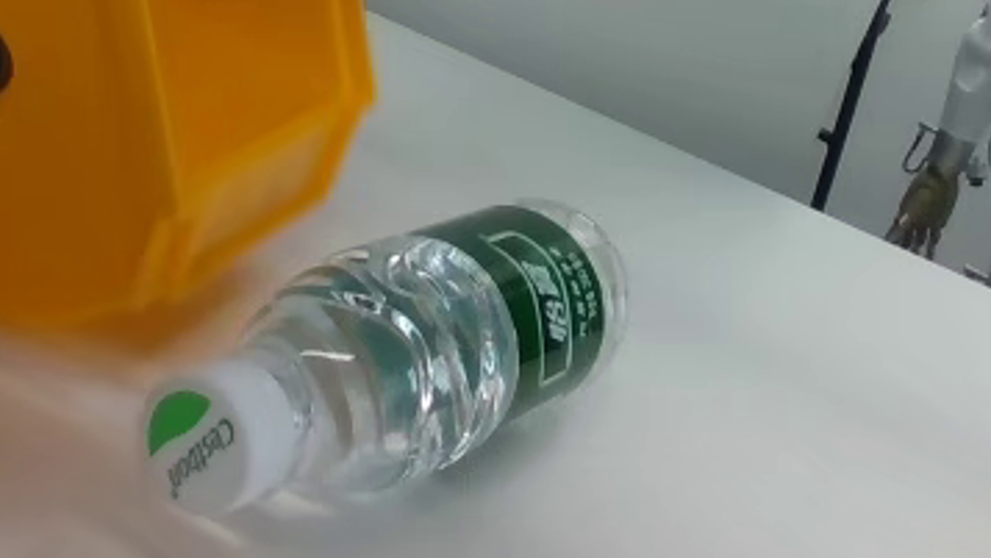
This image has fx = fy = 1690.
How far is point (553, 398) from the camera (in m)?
0.470
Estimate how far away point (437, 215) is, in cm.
62.3
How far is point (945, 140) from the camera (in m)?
2.339
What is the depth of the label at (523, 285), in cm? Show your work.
Actual size ≈ 5.4 cm
Edges: (486, 211), (574, 387)
Size in the image = √((574 − 486)² + (387 − 211)²) = 197 px
Depth = focal length × actual size ÷ size in the image = 1690 × 5.4 ÷ 197 = 46.3 cm
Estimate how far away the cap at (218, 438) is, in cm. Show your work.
Actual size ≈ 3.3 cm
Edges: (148, 466), (293, 410)
Size in the image = √((293 − 148)² + (466 − 410)²) = 155 px
Depth = focal length × actual size ÷ size in the image = 1690 × 3.3 ÷ 155 = 36.0 cm
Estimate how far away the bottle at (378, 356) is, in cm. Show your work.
Actual size ≈ 5.8 cm
Edges: (330, 260), (436, 471)
Size in the image = √((436 − 330)² + (471 − 260)²) = 236 px
Depth = focal length × actual size ÷ size in the image = 1690 × 5.8 ÷ 236 = 41.5 cm
